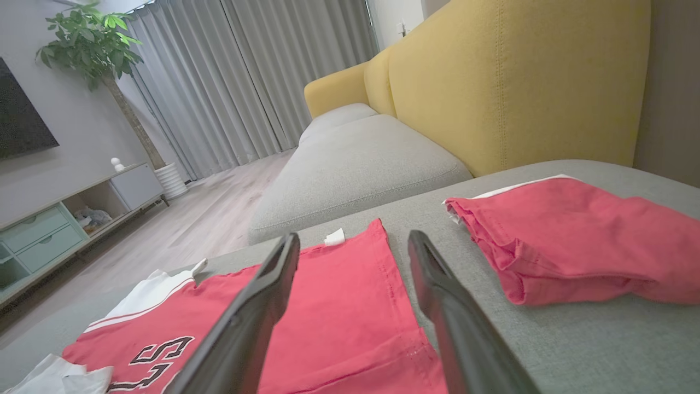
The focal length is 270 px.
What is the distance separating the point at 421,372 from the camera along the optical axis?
17.1cm

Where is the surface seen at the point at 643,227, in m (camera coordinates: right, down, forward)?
(0.226, 0.007, 0.196)

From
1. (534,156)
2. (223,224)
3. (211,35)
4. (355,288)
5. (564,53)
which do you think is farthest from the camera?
(211,35)

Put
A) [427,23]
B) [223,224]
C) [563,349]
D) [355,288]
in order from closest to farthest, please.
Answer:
[563,349]
[355,288]
[427,23]
[223,224]

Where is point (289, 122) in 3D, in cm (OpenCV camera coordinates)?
(-79.0, -125.1, 350.3)

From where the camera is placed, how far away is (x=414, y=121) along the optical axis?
3.571 feet

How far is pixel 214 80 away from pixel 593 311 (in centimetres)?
398.9

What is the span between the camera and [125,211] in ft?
7.56

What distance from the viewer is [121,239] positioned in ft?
7.19

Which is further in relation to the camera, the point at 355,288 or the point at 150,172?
the point at 150,172

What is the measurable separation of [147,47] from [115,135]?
120.3 cm

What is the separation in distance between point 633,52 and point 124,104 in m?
3.71

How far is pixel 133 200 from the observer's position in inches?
92.93

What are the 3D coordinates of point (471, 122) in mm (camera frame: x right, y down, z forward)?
(265, -209, 581)

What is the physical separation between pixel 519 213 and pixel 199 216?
2.28 meters

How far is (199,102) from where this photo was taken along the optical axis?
11.010 feet

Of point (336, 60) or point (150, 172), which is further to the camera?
point (336, 60)

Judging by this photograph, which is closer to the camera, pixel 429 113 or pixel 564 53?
pixel 564 53

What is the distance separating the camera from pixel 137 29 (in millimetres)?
2989

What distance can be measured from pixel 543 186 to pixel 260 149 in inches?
147.74

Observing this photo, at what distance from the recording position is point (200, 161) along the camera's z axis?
3658mm

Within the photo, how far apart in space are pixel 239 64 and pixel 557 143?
3627 millimetres

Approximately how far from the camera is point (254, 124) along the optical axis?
3494mm
